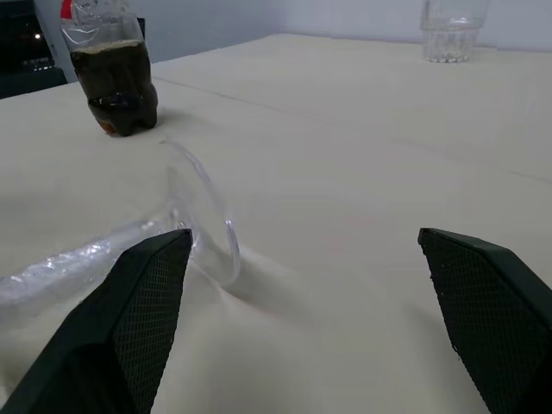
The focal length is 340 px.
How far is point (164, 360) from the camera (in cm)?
7.6
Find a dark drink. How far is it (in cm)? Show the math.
Location: (113, 85)
Endpoints: (75, 71), (149, 57)
Size in the image = sqrt((149 - 75)**2 + (71 - 57)**2) = 75 px
True size ~ 6.4 cm
Distance from the camera = focal length * true size / size in the image = 340 * 6.4 / 75 = 29.0 cm
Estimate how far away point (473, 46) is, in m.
0.443
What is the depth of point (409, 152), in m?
0.251
